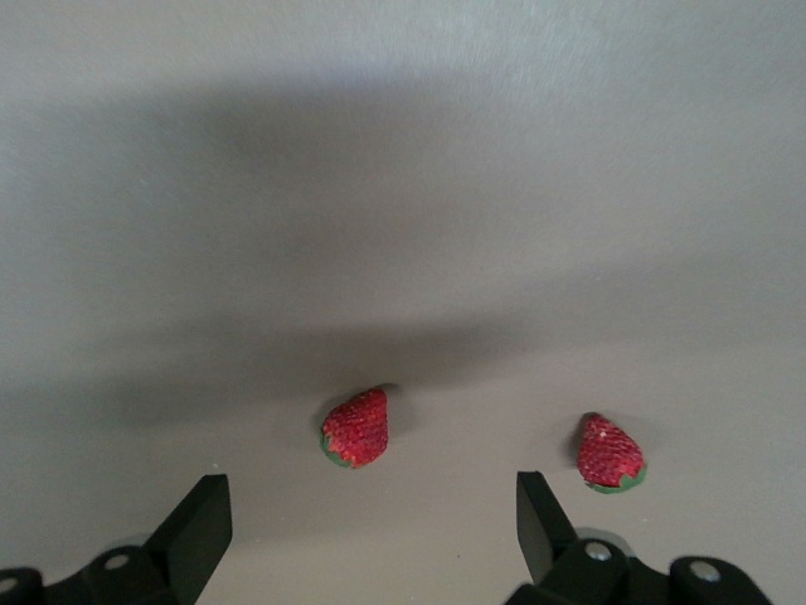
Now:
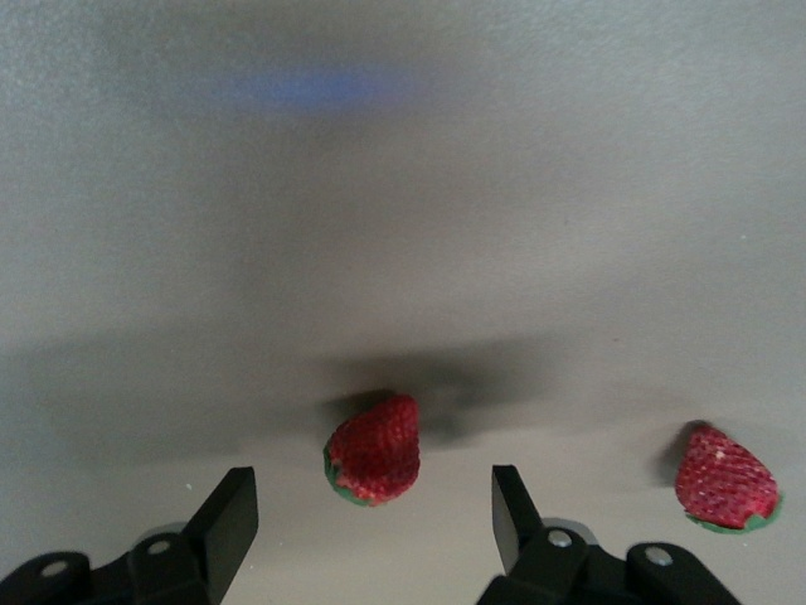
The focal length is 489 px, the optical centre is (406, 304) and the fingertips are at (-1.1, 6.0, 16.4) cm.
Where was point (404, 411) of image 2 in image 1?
[377, 399]
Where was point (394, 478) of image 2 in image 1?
[370, 446]
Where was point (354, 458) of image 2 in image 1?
[340, 429]
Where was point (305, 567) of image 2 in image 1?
[299, 541]
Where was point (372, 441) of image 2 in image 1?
[353, 418]
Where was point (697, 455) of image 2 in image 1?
[589, 436]
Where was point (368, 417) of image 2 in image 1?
[351, 403]
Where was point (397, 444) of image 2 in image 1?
[372, 422]
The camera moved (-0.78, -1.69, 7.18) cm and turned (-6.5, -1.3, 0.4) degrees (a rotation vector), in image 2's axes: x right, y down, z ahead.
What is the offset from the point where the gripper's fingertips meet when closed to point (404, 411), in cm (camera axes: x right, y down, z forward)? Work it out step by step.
In image 1: (377, 399)
Lens distortion: small
Corrected for the turn = (377, 399) rotated by (6.5, 1.3, -0.4) degrees = (389, 343)
Parallax in y = 343 - 411 = -68 px
Pixels from centre = 343 - 304 = 39 px
Depth = (focal length · move down - pixels from centre · move ahead) / parallax = (489 · (-1.69) - 39 · 7.18) / (-68) = (-826.41 - 280.02) / (-68) = -1106.43 / (-68) = 16.3 cm
Right of the camera = (x - centre x) · depth / focal length = (404 - 406) · 16.3 / 489 = -0.1 cm
Down from the camera = (y - centre y) · depth / focal length = (411 - 304) · 16.3 / 489 = 3.6 cm
From the fingertips = (right, down, depth) - fingertips = (-0.1, 3.6, 16.3) - (-1.1, 6.0, 16.4) = (1.0, -2.4, -0.1) cm
Between the fingers? no
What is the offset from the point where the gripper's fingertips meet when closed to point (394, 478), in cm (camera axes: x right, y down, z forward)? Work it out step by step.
In image 1: (370, 446)
Lens distortion: small
Corrected for the turn = (370, 446) rotated by (6.5, 1.3, -0.4) degrees = (383, 388)
Parallax in y = 388 - 478 = -90 px
Pixels from centre = 388 - 304 = 84 px
Depth = (focal length · move down - pixels from centre · move ahead) / parallax = (489 · (-1.69) - 84 · 7.18) / (-90) = (-826.41 - 603.12) / (-90) = -1429.53 / (-90) = 15.9 cm
Right of the camera = (x - centre x) · depth / focal length = (394 - 406) · 15.9 / 489 = -0.4 cm
Down from the camera = (y - centre y) · depth / focal length = (478 - 304) · 15.9 / 489 = 5.7 cm
From the fingertips = (right, down, depth) - fingertips = (-0.4, 5.7, 15.9) - (-1.1, 6.0, 16.4) = (0.7, -0.3, -0.5) cm
Between the fingers? yes
